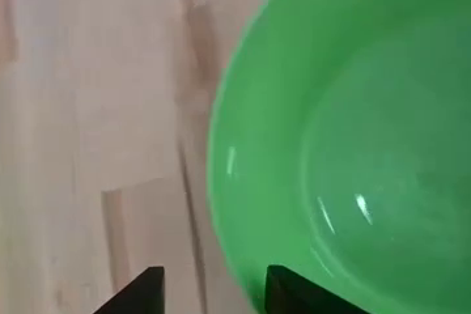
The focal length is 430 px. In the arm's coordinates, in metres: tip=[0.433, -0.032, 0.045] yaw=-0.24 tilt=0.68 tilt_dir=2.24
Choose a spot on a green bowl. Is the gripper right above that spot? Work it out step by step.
Green bowl: pixel (421, 168)
Going straight down, the gripper lands at: (248, 284)
Error right in the image ≈ 0.042 m
Error up in the image ≈ 0.034 m
Image right, in the arm's axes = (cos(yaw), sin(yaw)) = (cos(-0.24), sin(-0.24)) = (0.971, -0.238)
Image up, in the arm's axes = (-sin(yaw), cos(yaw)) = (0.238, 0.971)
Move = error right * image right + error up * image up = 0.042 * (0.971, -0.238) + 0.034 * (0.238, 0.971) = (0.049, 0.023) m
Goal = tip + move = (0.433, -0.032) + (0.049, 0.023) = (0.482, -0.009) m
Length of the move = sqrt(0.049^2 + 0.023^2) = 0.054 m
Lined up (within 0.02 m)? 0.054 >= 0.02, so no
